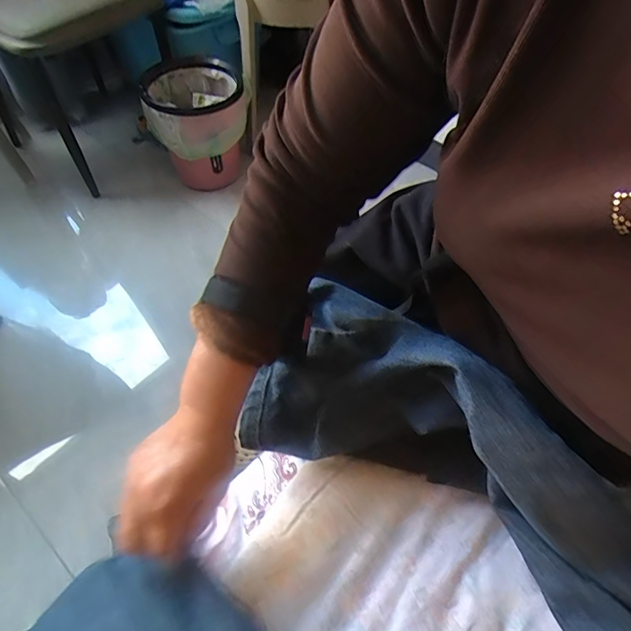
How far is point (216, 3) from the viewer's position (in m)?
1.142

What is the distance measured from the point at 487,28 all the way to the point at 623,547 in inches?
14.10

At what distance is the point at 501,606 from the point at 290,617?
17.2 centimetres

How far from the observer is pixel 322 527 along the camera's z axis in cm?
38.5

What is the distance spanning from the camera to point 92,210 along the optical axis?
1170 millimetres

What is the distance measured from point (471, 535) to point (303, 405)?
0.190 meters

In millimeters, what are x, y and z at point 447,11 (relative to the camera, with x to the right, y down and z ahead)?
(60, -139, 192)

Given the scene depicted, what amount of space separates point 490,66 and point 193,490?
32.6 cm

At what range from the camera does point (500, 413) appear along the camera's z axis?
0.301 metres

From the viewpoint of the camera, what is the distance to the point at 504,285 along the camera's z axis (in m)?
0.244

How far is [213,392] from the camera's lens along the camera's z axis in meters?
0.336

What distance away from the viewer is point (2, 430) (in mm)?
1087

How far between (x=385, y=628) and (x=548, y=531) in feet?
0.483

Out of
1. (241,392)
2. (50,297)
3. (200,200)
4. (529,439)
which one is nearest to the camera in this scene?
(529,439)

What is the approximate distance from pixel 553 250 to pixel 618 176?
41mm

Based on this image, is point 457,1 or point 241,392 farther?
point 241,392

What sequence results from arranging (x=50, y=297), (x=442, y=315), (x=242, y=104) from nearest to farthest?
1. (x=442, y=315)
2. (x=242, y=104)
3. (x=50, y=297)

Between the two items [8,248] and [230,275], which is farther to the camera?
[8,248]

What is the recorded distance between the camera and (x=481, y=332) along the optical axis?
377 millimetres

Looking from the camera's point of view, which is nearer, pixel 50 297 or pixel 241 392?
pixel 241 392

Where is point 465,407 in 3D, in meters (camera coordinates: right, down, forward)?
(0.109, 0.067, 0.308)

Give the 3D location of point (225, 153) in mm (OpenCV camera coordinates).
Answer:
(-252, -454, 1188)

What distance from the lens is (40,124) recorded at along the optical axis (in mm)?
1407
